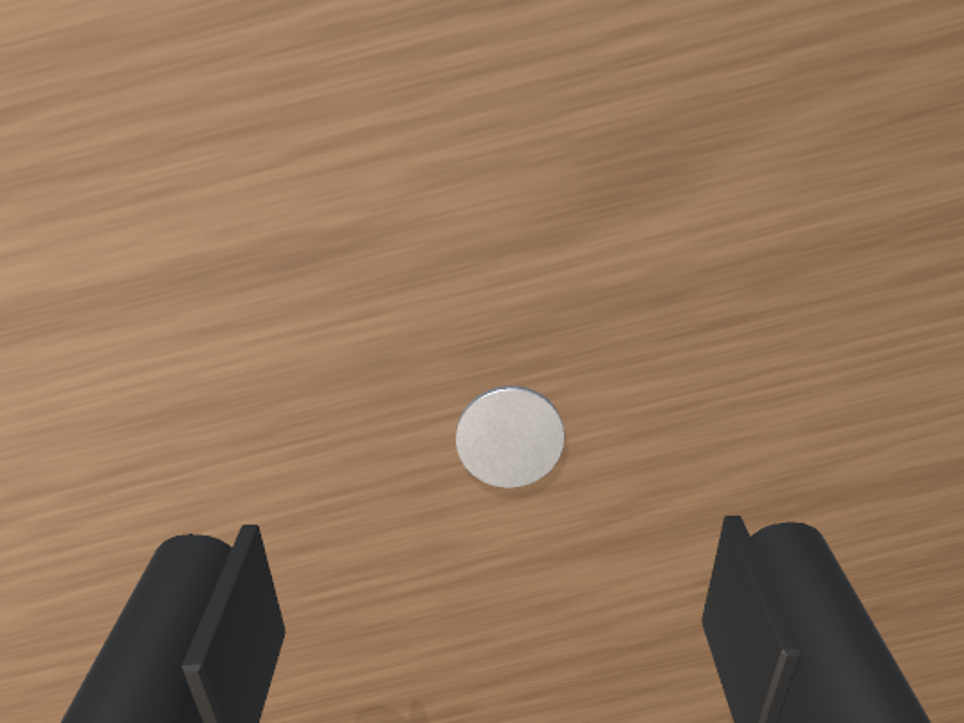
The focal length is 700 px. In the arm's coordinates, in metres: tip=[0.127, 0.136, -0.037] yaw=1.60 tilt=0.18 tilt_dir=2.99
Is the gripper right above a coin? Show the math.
Coin: at (510, 437)
Going straight down, the gripper lands at: (487, 470)
Error right in the image ≈ 0.004 m
Error up in the image ≈ 0.006 m
Image right, in the arm's axes = (cos(yaw), sin(yaw)) = (cos(1.60), sin(1.60)) = (-0.029, 1.000)
Image up, in the arm's axes = (-sin(yaw), cos(yaw)) = (-1.000, -0.029)
Move = error right × image right + error up × image up = 0.004 × (-0.029, 1.000) + 0.006 × (-1.000, -0.029) = (-0.006, 0.004) m
Goal = tip + move = (0.127, 0.136) + (-0.006, 0.004) = (0.121, 0.140) m
Distance to move = √((-0.006)² + 0.004²) = 0.007 m
Lined up (within 0.02 m)? 0.007 < 0.02, so yes
